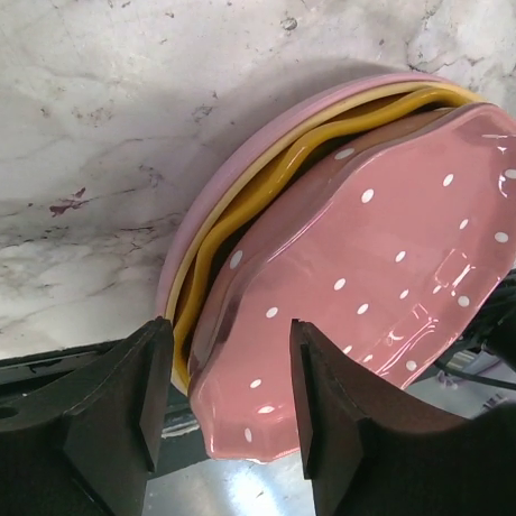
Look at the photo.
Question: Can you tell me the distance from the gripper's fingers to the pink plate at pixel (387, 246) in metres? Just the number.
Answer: 0.087

